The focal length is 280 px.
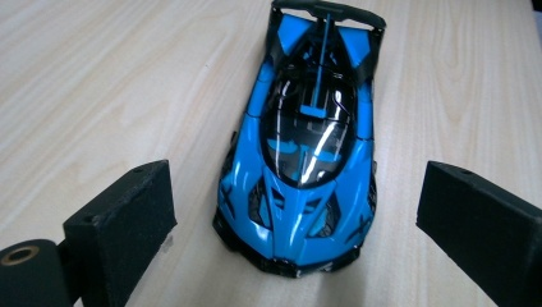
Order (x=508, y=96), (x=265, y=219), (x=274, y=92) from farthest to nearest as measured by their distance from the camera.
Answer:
(x=508, y=96), (x=274, y=92), (x=265, y=219)

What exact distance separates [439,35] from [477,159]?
109mm

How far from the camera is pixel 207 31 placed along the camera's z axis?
0.632ft

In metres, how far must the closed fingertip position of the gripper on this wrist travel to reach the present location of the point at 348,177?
0.024

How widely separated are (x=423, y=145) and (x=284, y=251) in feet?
0.347

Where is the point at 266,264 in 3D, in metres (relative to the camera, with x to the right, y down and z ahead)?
(-0.001, 0.044, 0.111)

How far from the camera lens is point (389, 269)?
123 mm

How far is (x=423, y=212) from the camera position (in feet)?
0.300

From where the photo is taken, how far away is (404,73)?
187 mm

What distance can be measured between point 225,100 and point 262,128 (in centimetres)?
4.7

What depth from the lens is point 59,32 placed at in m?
0.181

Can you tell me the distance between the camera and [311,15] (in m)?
0.157

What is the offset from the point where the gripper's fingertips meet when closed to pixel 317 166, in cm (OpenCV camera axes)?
(1.0, -0.1, 0.8)

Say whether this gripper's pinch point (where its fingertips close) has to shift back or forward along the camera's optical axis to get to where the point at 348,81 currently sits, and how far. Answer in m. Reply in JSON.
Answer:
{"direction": "forward", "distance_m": 0.029}

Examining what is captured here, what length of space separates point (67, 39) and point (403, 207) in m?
0.227

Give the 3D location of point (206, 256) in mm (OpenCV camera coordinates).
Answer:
(-27, 45, 120)

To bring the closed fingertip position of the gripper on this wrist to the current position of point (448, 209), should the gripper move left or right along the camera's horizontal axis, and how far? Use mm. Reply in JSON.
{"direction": "right", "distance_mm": 42}

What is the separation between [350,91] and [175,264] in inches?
4.51

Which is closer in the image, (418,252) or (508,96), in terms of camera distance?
(418,252)

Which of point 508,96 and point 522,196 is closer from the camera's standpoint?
point 522,196

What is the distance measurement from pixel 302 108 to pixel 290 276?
7.5 centimetres

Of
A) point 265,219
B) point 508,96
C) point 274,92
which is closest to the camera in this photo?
point 265,219

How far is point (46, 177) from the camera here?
13.2cm

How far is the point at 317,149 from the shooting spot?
0.408ft

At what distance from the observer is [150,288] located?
112 millimetres

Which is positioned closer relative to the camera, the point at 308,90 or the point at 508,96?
the point at 308,90

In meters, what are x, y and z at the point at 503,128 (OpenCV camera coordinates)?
(0.144, -0.015, 0.169)
